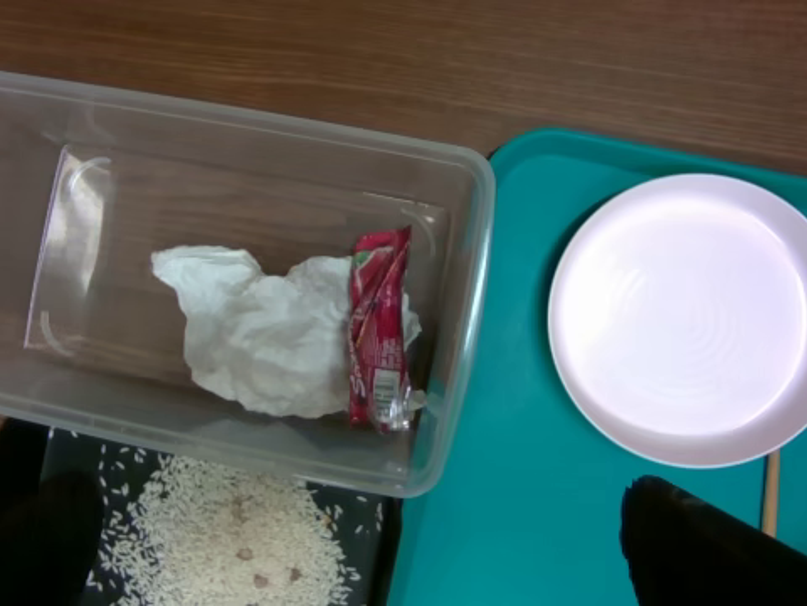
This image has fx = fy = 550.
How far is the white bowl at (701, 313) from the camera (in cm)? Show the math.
Real span ≈ 18.7 cm
Opposite edges: (699, 175), (699, 467)
Span in pixels = 467 − 175 = 292 px
Depth = focal length × real span / span in pixels = 550 × 18.7 / 292 = 35.2 cm
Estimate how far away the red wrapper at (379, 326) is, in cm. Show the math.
Real span ≈ 12.8 cm
Opposite edges: (379, 233), (379, 430)
Span in pixels = 430 − 233 = 197 px
Depth = focal length × real span / span in pixels = 550 × 12.8 / 197 = 35.7 cm
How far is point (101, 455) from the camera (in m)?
0.392
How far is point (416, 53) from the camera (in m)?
0.386
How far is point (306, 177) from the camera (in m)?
0.381
